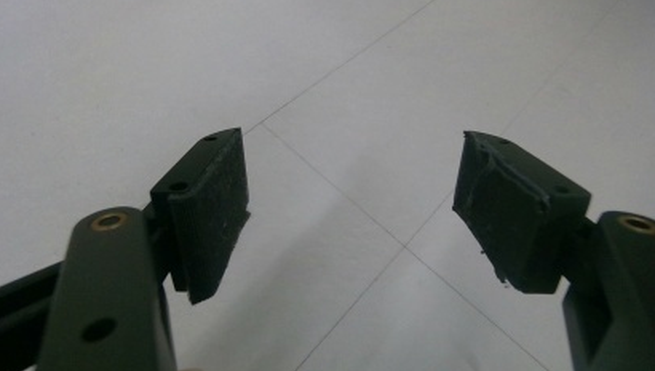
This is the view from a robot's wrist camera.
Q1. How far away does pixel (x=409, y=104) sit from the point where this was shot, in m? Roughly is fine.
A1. 0.19 m

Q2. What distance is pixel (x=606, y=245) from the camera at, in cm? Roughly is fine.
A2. 6 cm

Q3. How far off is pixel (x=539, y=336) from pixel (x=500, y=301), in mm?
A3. 18 mm

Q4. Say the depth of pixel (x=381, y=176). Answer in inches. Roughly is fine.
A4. 7 in

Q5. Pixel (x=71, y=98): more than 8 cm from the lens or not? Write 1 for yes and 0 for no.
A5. 1

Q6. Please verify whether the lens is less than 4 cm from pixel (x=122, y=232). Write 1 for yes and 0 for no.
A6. 0

